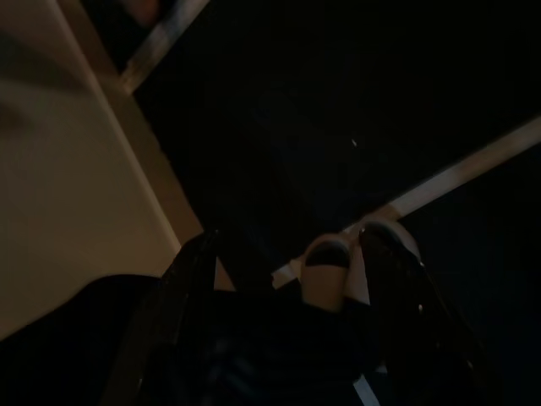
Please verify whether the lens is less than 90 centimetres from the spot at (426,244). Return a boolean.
true
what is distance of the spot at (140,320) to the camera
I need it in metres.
0.072 metres
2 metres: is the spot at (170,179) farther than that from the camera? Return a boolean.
false
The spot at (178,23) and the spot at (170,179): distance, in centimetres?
35.9 centimetres
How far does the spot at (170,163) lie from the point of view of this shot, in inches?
32.0 inches
